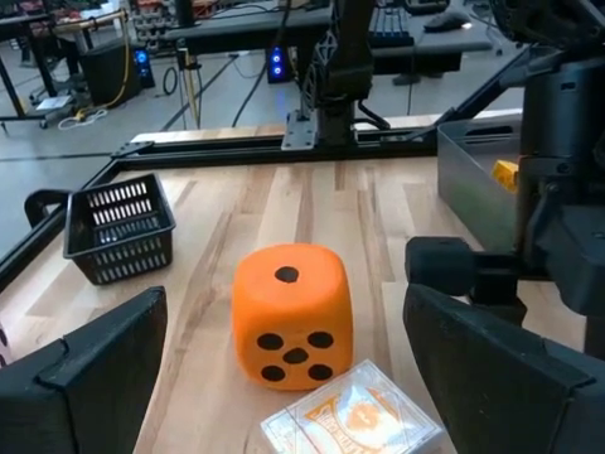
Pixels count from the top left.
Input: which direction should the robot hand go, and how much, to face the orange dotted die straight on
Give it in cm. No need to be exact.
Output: Needs 2 centimeters right and 9 centimeters down to point at the orange dotted die.
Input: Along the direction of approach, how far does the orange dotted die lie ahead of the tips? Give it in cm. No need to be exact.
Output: 13 centimeters more.
